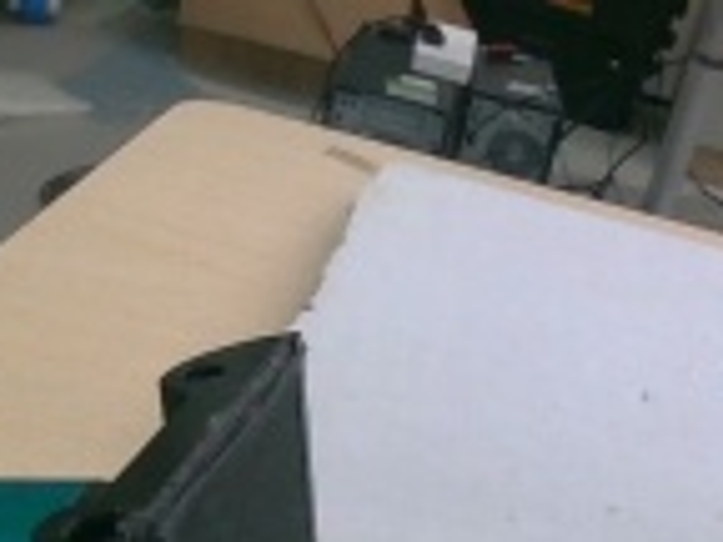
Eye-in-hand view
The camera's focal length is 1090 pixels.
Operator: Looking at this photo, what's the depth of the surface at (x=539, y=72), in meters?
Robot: 1.864 meters
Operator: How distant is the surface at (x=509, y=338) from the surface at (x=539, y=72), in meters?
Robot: 1.601 meters
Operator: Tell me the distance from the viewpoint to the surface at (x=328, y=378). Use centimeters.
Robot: 28.9 centimeters
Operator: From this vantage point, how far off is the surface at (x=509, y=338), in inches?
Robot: 12.8 inches
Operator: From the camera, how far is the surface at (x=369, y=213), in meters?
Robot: 0.390 meters
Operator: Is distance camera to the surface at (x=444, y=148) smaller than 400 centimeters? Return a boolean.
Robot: true
